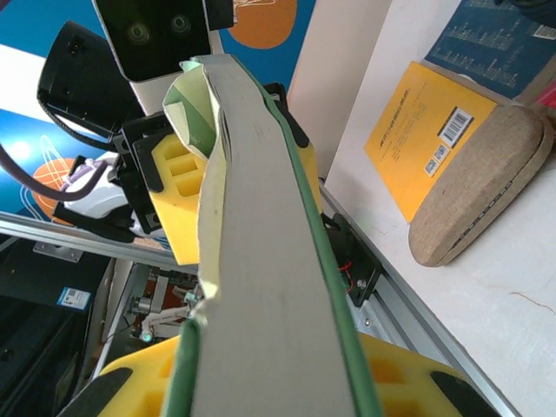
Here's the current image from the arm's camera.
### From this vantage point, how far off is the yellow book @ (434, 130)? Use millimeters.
Maybe 374 millimeters.

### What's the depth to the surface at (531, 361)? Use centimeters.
Maybe 22.7 centimeters.

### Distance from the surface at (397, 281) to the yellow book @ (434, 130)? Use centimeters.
Roughly 17.5 centimeters.

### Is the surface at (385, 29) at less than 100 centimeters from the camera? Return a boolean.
true

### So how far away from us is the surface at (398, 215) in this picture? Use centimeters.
It's roughly 42.7 centimeters from the lens.

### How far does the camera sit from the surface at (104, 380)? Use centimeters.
6.0 centimeters or so.

